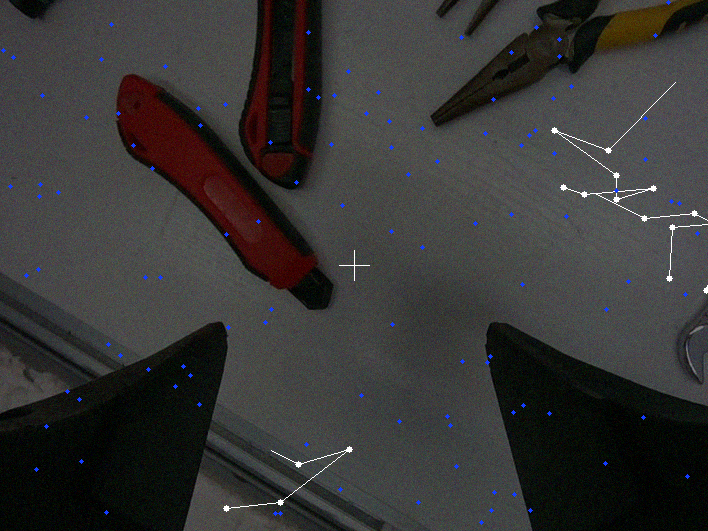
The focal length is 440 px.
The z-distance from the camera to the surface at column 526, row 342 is 12.0 cm.
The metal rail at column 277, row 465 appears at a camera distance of 25.5 cm.
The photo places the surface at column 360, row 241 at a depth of 23.1 cm.
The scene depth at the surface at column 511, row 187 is 21.4 cm.
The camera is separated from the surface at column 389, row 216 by 22.7 cm.
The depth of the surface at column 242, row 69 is 23.5 cm.
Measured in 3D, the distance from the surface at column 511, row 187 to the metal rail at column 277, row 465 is 20.3 cm.
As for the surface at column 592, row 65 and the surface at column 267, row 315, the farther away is the surface at column 267, row 315.
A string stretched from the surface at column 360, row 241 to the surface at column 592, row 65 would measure 13.9 cm.
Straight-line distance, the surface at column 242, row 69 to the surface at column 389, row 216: 11.4 cm.
